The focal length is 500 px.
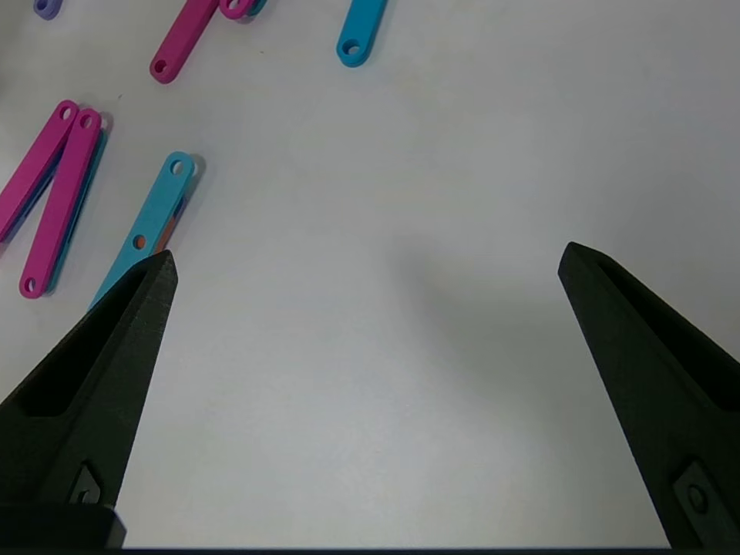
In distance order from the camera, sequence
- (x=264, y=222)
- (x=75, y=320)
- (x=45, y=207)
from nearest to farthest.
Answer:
(x=264, y=222)
(x=75, y=320)
(x=45, y=207)

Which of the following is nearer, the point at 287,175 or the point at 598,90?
the point at 598,90

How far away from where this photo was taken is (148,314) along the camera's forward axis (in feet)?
0.338

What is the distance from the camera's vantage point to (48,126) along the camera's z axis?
12.62 inches

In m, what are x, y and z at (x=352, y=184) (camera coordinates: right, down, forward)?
(-0.010, -0.051, 0.277)

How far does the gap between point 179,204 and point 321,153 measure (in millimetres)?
94

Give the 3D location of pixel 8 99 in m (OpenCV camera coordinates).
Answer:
(-0.268, -0.132, 0.350)

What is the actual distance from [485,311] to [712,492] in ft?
0.568

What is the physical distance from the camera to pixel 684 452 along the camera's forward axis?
0.085 metres

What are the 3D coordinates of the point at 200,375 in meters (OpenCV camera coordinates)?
(-0.096, 0.056, 0.277)

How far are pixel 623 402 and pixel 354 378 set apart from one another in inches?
6.62

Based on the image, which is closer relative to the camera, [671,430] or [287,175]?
[671,430]

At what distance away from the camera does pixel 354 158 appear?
0.280 m

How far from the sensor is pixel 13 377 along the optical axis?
308 mm

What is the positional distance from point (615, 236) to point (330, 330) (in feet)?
0.476

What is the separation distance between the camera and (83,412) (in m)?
0.073

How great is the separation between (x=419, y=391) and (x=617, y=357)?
0.152 m

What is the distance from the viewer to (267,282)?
278 millimetres

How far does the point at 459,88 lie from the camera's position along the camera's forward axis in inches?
10.77

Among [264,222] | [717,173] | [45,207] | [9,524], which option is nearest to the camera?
[9,524]

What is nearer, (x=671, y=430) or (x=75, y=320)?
(x=671, y=430)

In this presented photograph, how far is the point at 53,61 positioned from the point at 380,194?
270 millimetres

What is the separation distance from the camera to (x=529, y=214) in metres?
0.254
